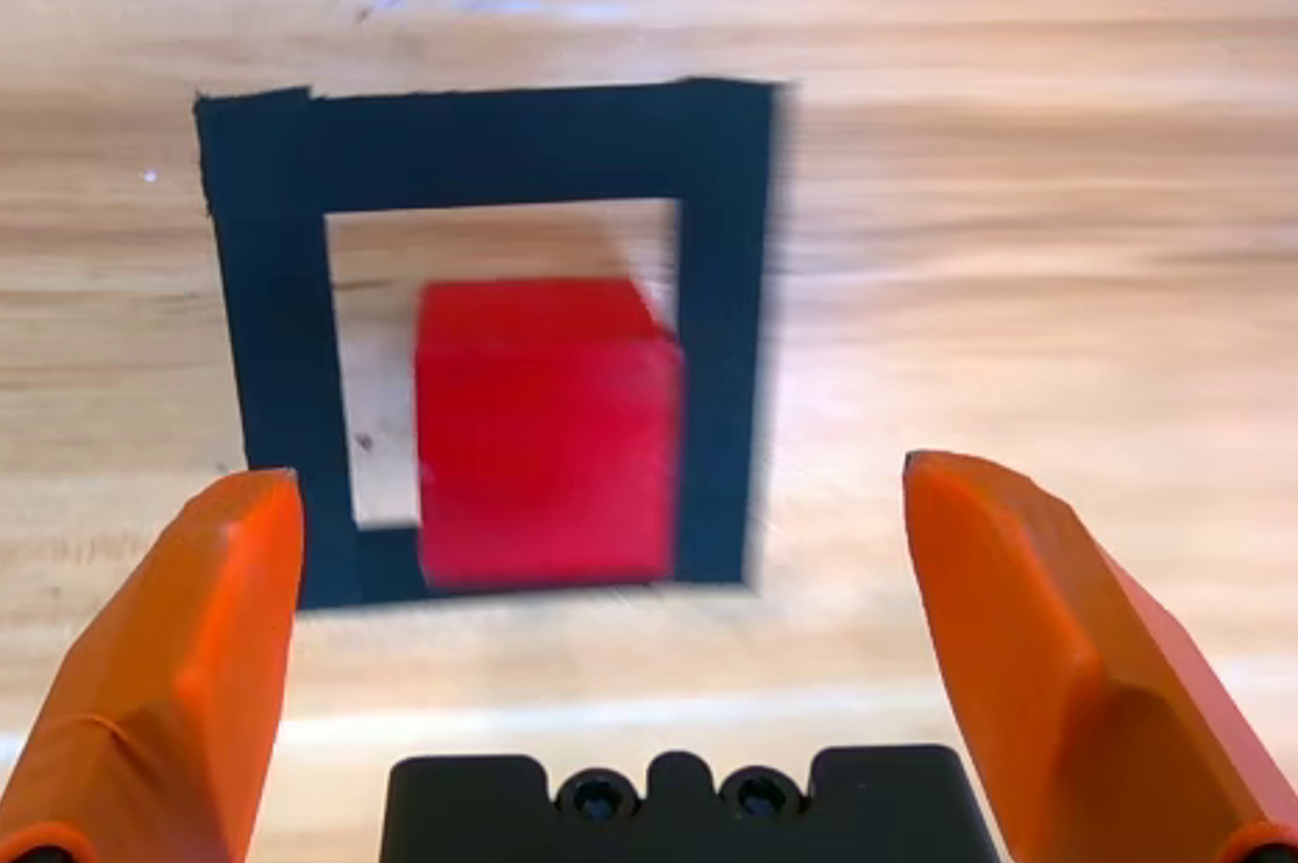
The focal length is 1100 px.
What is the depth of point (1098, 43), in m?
0.192
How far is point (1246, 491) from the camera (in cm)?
23.0
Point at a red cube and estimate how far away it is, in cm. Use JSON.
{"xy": [550, 377], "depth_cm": 16.7}
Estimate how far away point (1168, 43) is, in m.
0.193
